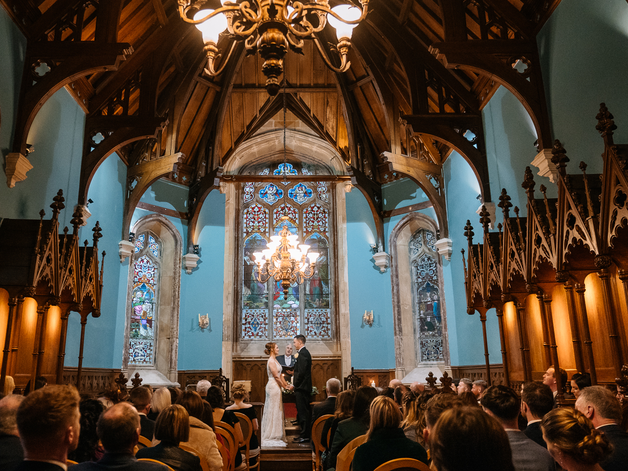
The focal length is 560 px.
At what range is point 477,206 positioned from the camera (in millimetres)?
10862

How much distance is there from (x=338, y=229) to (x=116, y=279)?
582 centimetres

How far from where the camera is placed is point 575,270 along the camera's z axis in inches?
260

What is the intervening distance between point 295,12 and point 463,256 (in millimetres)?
5474

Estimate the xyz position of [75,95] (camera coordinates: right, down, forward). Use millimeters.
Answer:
(-4055, -2377, 9372)

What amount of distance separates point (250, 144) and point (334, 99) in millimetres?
2741

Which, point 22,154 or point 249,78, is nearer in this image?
point 22,154

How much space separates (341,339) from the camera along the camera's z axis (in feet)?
45.6

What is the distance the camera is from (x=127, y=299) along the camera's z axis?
13.0 meters

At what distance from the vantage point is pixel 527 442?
276 centimetres

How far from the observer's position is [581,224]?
5.81m

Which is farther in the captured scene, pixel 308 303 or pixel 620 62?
pixel 308 303

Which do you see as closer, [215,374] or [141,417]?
[141,417]

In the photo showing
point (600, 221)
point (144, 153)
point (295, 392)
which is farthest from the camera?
point (144, 153)

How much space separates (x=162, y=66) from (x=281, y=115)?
5732 mm

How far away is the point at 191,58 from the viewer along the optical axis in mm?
11437

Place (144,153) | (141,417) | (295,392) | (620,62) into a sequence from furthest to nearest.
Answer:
(144,153)
(295,392)
(620,62)
(141,417)

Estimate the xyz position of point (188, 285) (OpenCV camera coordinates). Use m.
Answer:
(-3.19, 1.26, 14.00)

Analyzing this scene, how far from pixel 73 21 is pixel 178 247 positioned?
657cm

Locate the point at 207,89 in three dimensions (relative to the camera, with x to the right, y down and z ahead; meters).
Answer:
(-2.55, -3.49, 13.29)

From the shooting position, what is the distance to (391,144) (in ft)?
40.4

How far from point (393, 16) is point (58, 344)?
7.96 m

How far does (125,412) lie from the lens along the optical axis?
7.85ft
